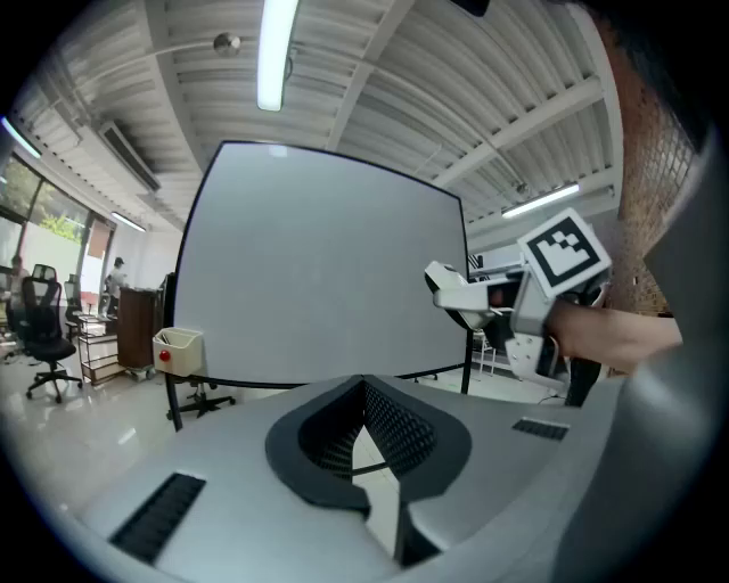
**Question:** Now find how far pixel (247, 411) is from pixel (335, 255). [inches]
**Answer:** 20.5 in

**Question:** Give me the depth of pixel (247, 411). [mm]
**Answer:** 57 mm

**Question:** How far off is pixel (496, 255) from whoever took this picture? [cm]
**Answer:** 331.4 cm

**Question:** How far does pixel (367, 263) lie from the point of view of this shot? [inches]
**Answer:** 23.0 in

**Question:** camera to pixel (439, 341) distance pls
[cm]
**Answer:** 66.7 cm

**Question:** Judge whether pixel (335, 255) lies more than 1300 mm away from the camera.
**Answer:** No

